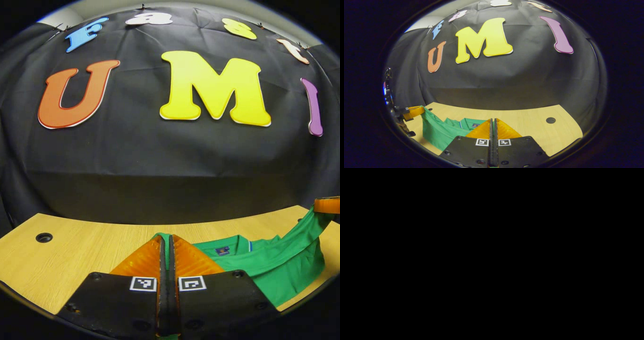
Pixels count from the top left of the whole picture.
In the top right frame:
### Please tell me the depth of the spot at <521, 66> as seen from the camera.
12.6 inches, roughly.

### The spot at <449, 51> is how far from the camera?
Roughly 15.6 inches.

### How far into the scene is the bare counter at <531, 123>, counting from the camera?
11.1 inches or so.

